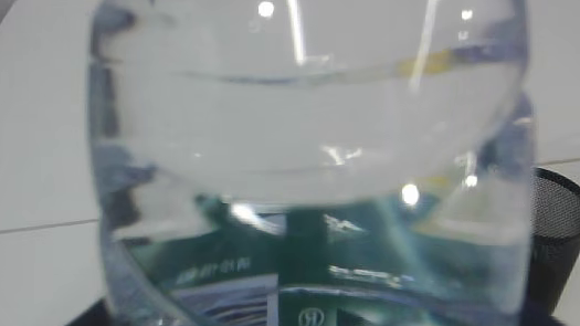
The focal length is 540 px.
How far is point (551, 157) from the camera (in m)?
0.63
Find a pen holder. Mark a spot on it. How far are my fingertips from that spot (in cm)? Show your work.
Where the fingertips would meet: at (311, 264), depth ≈ 12.0 cm
Pen holder: at (563, 210), depth ≈ 44.2 cm
Ahead = object depth - fingertip depth = 44.2 - 12.0 = 32.2 cm
Right of the fingertips ≈ 20.9 cm
Down from the fingertips ≈ 4.0 cm
Distance = √(ahead² + right² + down²) = √(32.2² + 20.9² + 4.0²) = 38.6 cm
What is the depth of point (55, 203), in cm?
57.6
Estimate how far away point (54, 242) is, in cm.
53.3
